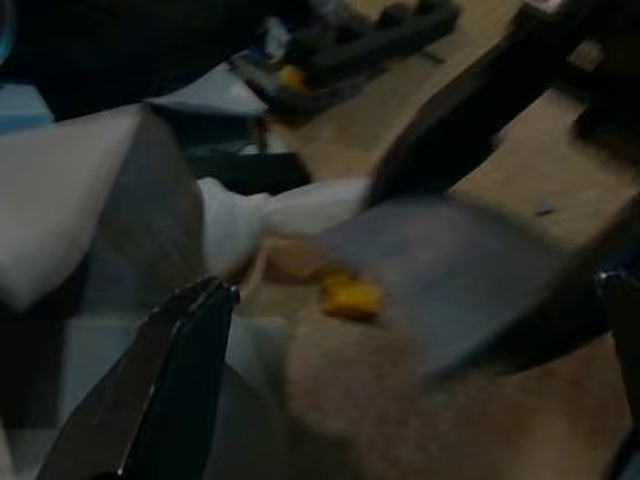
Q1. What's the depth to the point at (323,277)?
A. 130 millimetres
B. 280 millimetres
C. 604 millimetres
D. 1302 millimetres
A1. B

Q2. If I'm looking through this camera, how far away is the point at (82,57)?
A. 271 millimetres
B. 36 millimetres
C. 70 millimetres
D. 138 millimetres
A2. A

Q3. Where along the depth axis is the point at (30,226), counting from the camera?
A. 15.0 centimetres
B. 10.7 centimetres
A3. A

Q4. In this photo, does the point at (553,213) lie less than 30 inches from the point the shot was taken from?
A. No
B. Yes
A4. B

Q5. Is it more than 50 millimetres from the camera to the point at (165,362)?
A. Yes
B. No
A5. A

